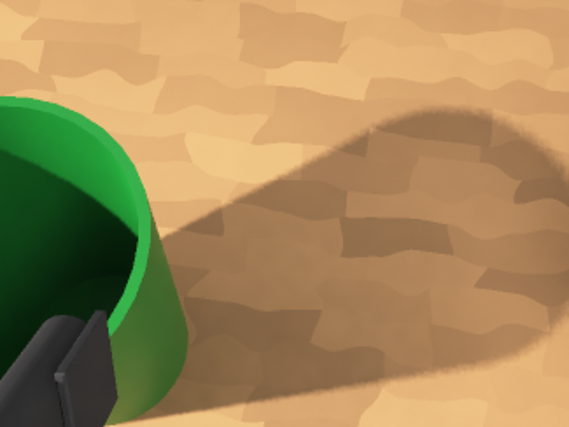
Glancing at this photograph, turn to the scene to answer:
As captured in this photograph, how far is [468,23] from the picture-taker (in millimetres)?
346

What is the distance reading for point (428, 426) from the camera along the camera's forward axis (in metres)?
0.28

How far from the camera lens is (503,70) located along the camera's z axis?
0.34 metres

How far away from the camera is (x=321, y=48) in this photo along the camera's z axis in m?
0.35

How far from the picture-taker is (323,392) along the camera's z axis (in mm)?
290

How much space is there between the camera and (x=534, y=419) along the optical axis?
27.9 cm

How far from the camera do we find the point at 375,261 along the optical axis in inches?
12.11

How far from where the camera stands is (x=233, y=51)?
350 millimetres
